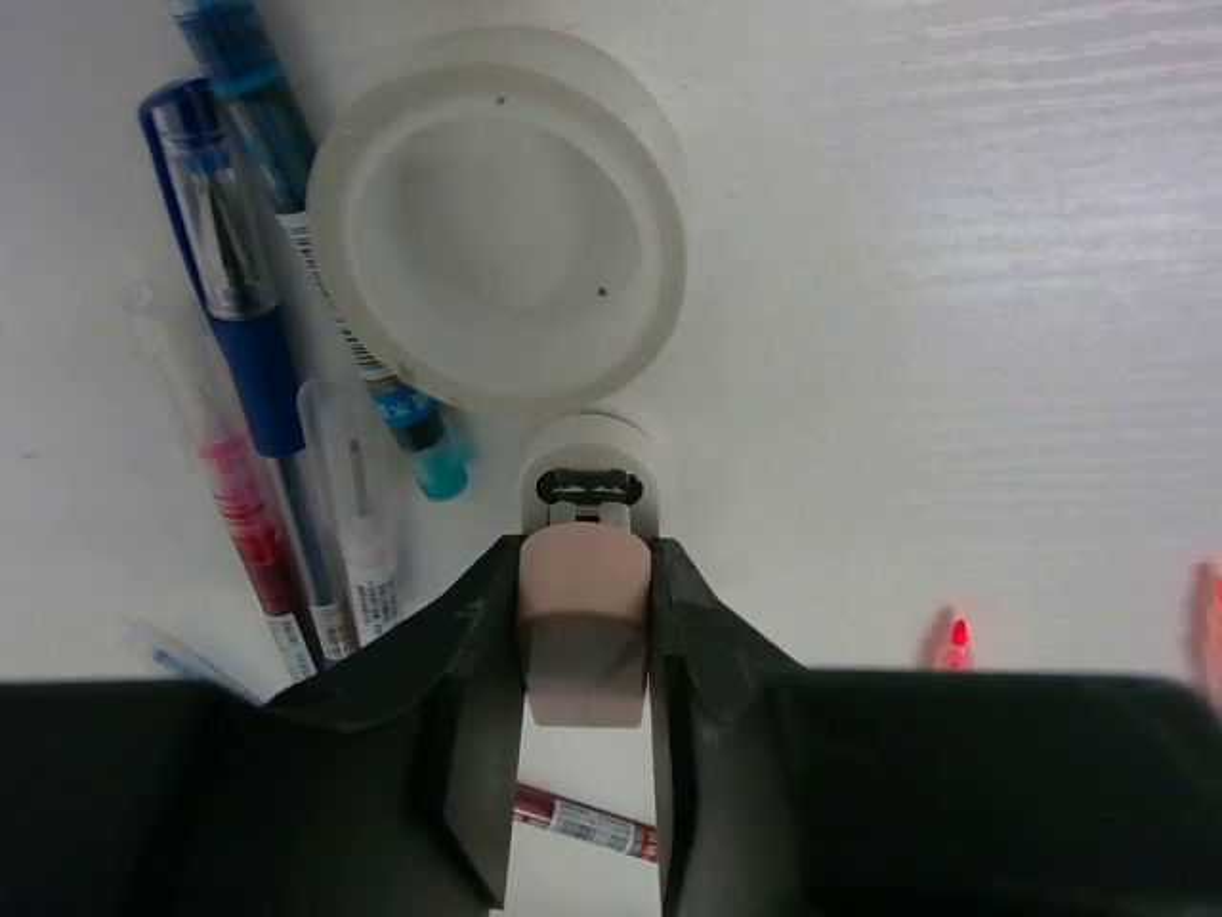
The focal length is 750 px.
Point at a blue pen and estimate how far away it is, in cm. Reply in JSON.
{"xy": [201, 186], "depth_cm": 10.7}
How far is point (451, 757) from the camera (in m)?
0.083
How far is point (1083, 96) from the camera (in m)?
0.093
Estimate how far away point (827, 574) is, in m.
0.157
